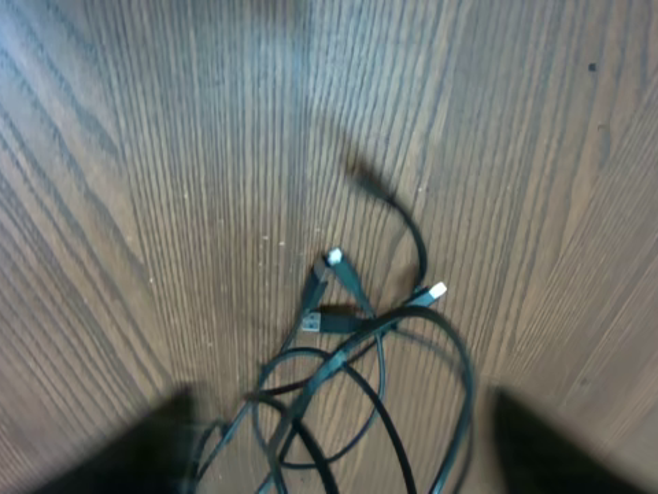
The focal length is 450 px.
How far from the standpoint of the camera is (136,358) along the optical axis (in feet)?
1.011

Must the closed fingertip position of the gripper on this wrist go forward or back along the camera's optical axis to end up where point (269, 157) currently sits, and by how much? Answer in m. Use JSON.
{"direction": "forward", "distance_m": 0.137}

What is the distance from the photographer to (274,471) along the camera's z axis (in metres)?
0.444

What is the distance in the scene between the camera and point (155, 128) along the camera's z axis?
213mm

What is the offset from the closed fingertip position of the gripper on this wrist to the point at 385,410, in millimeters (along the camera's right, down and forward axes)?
(50, 118, 315)

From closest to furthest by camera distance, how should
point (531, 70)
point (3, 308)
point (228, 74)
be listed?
point (228, 74)
point (531, 70)
point (3, 308)

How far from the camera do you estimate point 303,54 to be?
203 millimetres

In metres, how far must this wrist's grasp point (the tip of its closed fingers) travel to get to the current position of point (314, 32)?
0.166

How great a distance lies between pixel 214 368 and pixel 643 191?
0.327 meters

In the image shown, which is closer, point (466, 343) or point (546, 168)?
point (546, 168)

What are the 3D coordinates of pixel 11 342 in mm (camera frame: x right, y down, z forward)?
(-194, 58, 280)

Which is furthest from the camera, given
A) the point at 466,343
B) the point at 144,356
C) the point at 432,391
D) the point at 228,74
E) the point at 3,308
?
the point at 432,391

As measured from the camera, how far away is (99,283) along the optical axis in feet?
0.863

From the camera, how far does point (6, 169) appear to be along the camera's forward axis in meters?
0.213

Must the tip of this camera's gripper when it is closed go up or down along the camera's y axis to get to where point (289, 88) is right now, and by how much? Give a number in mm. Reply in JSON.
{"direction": "up", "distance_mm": 109}

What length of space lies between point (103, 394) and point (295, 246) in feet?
0.604

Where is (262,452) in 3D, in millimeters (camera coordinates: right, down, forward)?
(-61, 190, 415)

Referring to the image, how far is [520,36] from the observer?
214 millimetres

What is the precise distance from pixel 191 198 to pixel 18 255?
0.098 m

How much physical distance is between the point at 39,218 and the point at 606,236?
14.23 inches

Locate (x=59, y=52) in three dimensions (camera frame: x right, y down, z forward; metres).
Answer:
(-0.111, -0.080, 0.187)

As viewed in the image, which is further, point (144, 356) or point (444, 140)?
point (144, 356)

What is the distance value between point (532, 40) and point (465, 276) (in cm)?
15.9

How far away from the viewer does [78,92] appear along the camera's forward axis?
7.79 inches

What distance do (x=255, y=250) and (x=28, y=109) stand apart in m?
0.128

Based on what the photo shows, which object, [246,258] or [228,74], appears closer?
[228,74]

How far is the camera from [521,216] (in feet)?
0.948
